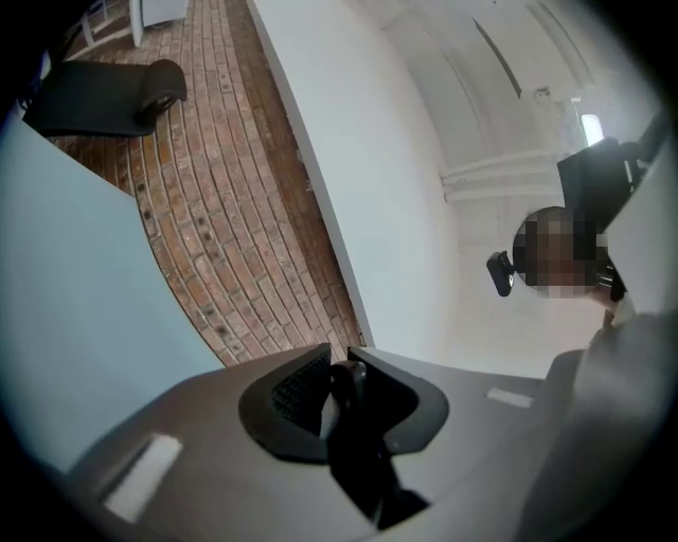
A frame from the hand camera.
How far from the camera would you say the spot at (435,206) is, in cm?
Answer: Roughly 117.4 centimetres.
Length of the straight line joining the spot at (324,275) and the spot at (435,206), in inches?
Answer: Roughly 43.7 inches.
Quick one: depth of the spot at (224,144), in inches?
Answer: Roughly 17.8 inches.
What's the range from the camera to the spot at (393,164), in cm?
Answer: Roughly 81.0 centimetres.
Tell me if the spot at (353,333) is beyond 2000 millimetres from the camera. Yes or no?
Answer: No.
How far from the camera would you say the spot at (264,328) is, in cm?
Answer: Roughly 63.0 centimetres.
